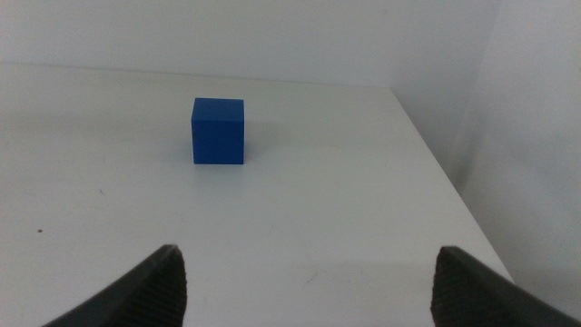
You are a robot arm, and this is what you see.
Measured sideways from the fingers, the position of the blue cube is 3.1 inches left.
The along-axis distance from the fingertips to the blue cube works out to 12.3 inches.
